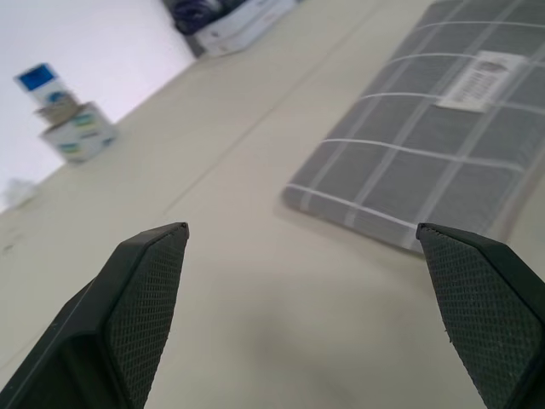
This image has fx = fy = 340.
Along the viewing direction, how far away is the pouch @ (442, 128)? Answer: 7.7 in.
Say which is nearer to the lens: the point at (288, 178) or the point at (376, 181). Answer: The point at (376, 181).
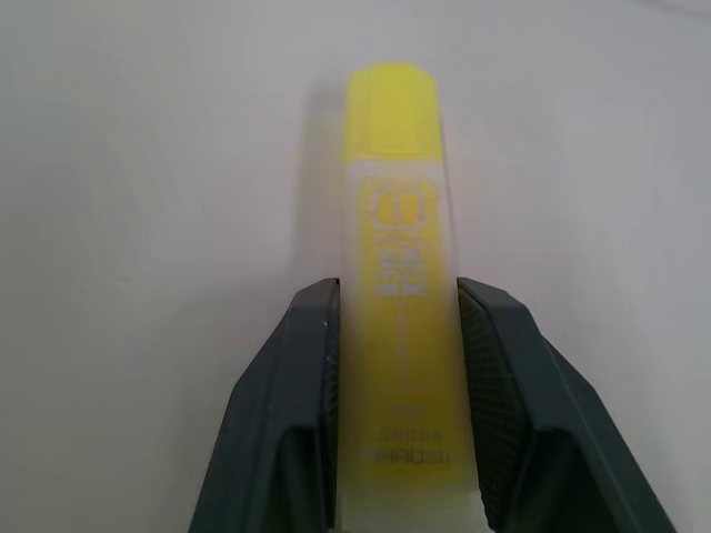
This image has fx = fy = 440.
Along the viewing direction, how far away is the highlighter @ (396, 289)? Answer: 3.3 in.
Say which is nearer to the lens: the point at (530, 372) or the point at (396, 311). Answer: The point at (530, 372).
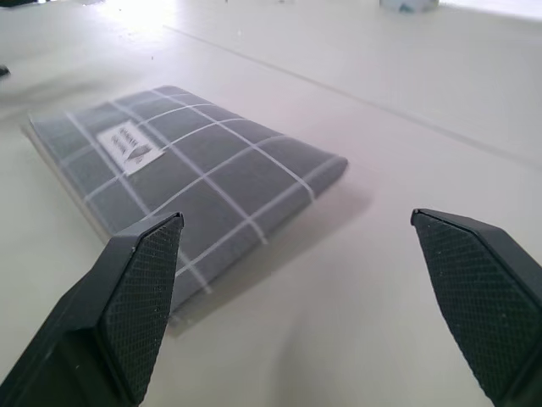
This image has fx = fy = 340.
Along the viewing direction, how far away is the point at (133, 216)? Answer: 7.0 in.
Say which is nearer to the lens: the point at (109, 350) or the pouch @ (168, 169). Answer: The point at (109, 350).
